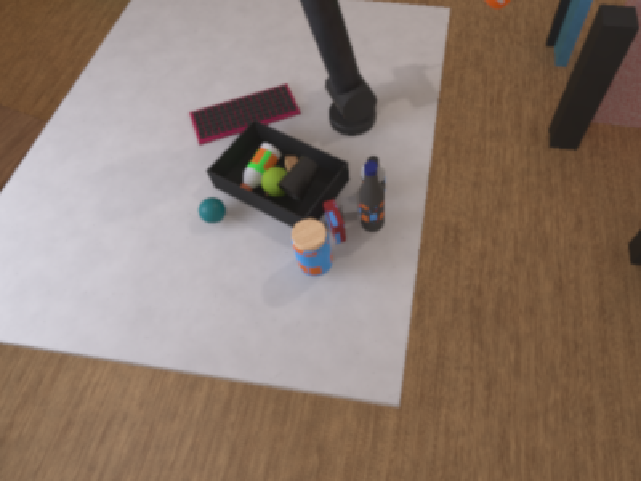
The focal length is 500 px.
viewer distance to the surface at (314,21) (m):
1.1
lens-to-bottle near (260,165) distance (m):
1.3
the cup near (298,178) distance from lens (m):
1.2
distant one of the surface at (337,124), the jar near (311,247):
surface at (337,124)
